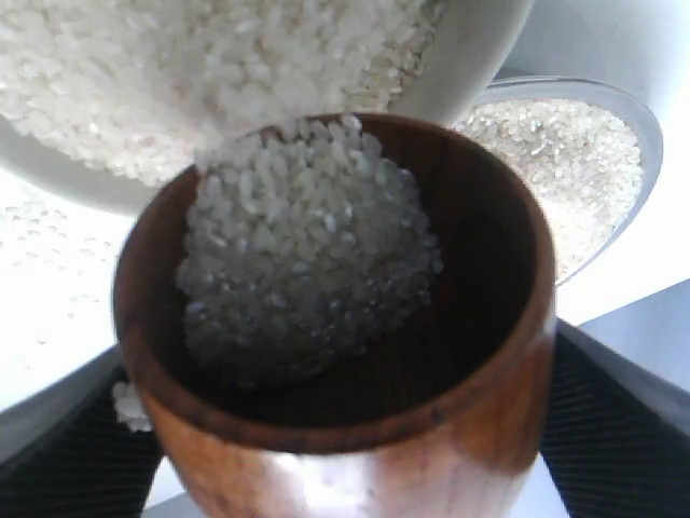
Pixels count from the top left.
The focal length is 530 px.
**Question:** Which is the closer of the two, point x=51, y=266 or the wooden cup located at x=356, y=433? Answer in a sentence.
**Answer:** Between point x=51, y=266 and the wooden cup located at x=356, y=433, the one that comes first in depth is the wooden cup located at x=356, y=433.

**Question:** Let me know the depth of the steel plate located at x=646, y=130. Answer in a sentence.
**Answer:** The steel plate located at x=646, y=130 sits 8.7 inches from the camera.

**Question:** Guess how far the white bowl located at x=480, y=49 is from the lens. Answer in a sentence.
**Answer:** Seen from the camera, the white bowl located at x=480, y=49 lies at a depth of 5.4 inches.

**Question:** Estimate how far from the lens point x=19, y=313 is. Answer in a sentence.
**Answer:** Point x=19, y=313 appears at a camera distance of 10.4 inches.

